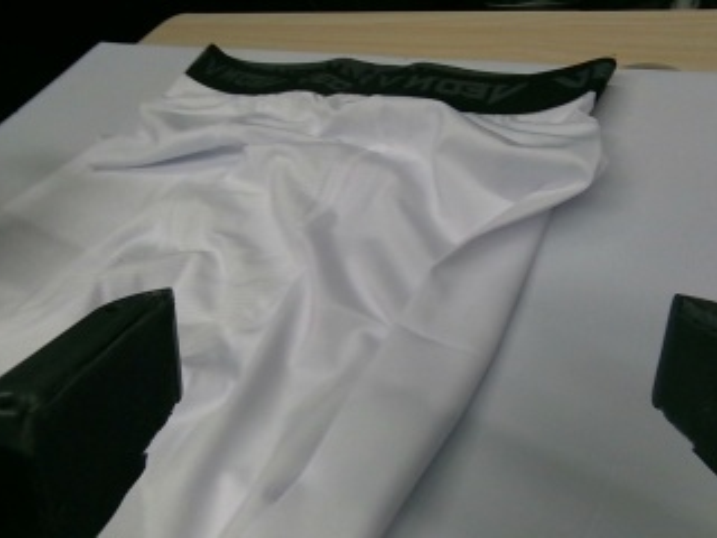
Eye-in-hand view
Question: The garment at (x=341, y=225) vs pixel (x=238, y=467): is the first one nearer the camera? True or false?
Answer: False

